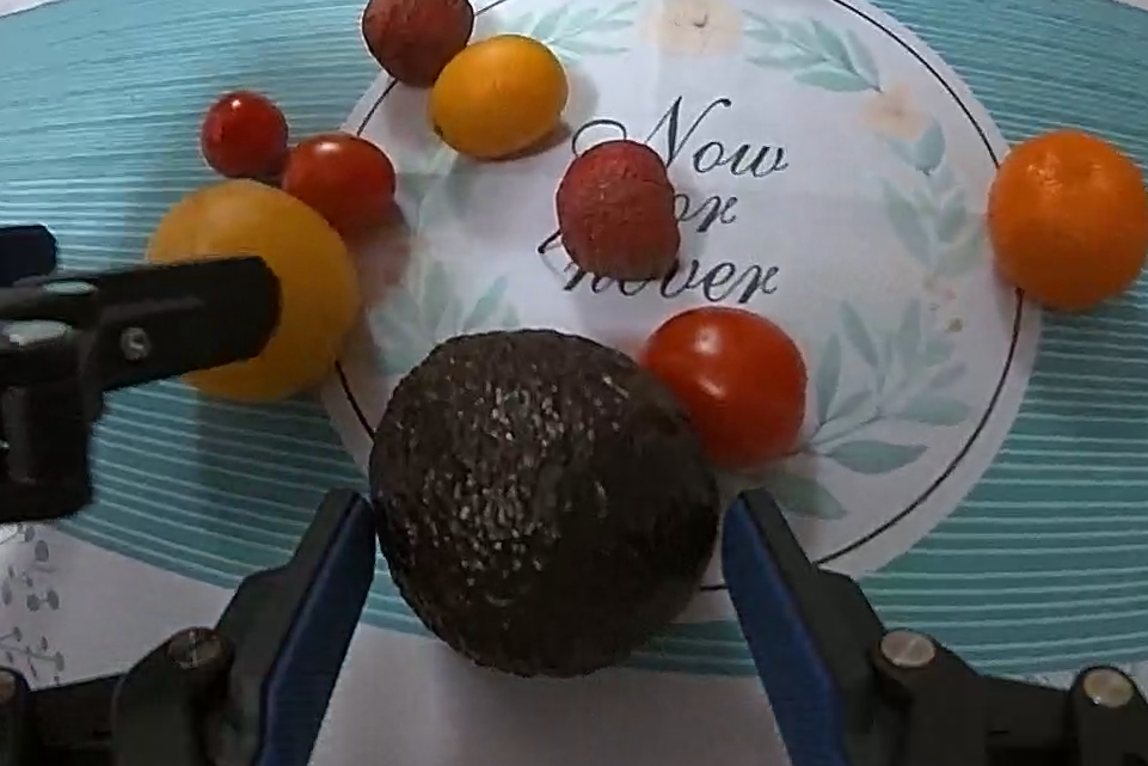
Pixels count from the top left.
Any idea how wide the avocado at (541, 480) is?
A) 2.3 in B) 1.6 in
A) 2.3 in
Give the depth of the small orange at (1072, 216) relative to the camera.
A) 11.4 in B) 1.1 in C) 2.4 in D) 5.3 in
D) 5.3 in
